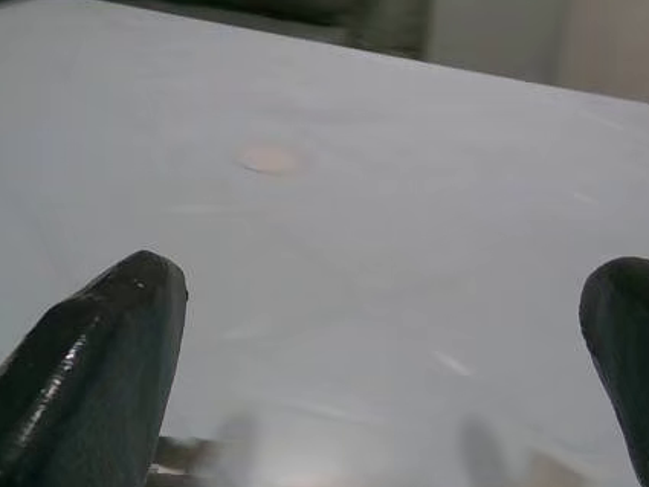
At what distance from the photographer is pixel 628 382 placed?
88 mm

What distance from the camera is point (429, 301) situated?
1.031ft

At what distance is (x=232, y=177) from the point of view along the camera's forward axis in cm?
40.9

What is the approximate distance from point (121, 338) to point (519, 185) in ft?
1.421

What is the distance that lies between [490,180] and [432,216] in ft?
0.298

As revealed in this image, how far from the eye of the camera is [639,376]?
0.085 metres

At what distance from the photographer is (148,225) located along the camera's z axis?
0.342 meters

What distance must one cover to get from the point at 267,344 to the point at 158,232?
0.349ft

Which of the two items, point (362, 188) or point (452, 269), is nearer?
point (452, 269)

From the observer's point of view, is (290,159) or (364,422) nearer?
(364,422)

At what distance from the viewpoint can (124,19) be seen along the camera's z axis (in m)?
0.899

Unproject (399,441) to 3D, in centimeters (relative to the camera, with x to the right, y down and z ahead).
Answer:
(2.8, 7.4, 23.0)

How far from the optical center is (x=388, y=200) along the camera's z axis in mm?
411

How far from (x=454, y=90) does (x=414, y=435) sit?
0.685 m

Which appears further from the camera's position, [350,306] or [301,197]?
[301,197]

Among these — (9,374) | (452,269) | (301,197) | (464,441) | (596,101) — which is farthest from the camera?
(596,101)

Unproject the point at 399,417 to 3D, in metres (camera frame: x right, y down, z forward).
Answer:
(0.029, 0.068, 0.240)

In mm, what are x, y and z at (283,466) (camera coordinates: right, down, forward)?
(-14, 77, 214)

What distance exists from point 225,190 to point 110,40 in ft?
1.809

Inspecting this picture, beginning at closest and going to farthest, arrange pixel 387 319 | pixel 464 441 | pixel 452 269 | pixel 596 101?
pixel 464 441 → pixel 387 319 → pixel 452 269 → pixel 596 101

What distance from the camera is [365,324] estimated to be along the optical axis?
29.1 cm

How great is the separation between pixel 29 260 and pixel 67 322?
0.252 meters

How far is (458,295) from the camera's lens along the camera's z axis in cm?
32.2
